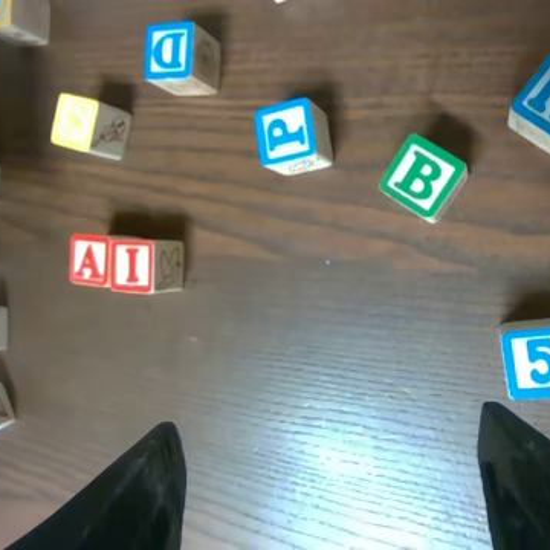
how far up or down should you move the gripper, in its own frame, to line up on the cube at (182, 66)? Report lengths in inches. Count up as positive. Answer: 2.4
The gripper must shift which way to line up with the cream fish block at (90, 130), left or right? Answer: left
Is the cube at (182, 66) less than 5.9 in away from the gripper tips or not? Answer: no
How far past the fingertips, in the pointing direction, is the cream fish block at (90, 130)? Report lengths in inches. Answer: 8.7
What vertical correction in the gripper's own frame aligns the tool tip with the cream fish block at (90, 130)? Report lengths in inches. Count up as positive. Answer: 1.1
